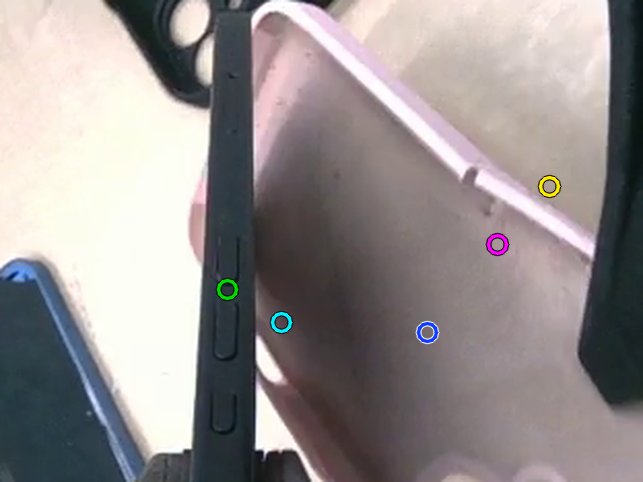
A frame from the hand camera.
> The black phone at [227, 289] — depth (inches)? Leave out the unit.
5.2
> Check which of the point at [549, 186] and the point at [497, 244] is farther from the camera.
point at [549, 186]
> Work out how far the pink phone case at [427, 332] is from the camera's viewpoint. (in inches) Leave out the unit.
6.9
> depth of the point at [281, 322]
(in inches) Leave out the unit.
7.8
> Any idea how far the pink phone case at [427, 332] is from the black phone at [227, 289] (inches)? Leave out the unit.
2.2
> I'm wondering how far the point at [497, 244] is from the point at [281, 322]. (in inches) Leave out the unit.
2.3
